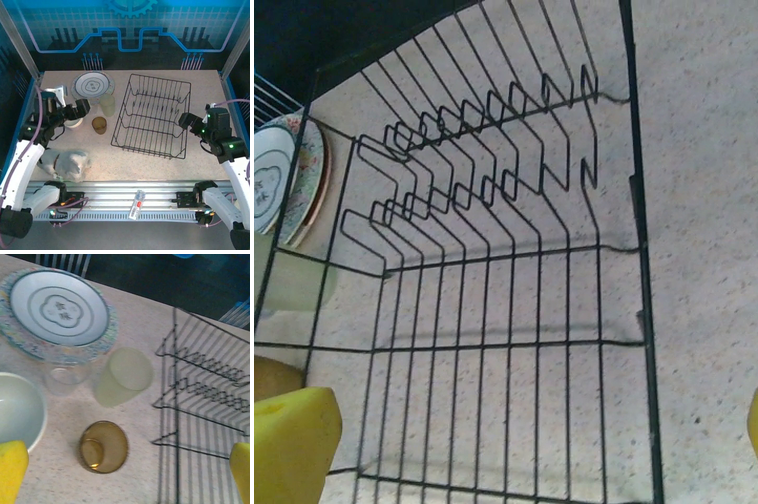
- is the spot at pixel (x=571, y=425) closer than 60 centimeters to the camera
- Yes.
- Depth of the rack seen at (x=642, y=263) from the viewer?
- 21.0 centimeters.
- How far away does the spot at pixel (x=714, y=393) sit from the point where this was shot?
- 27.2 centimeters.
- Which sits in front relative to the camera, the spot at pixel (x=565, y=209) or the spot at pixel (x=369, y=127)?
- The spot at pixel (x=565, y=209).
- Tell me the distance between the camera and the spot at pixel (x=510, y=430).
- 33.7 centimeters.
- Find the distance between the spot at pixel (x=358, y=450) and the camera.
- 40.7 centimeters.
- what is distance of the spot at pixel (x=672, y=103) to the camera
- 35.7 centimeters.
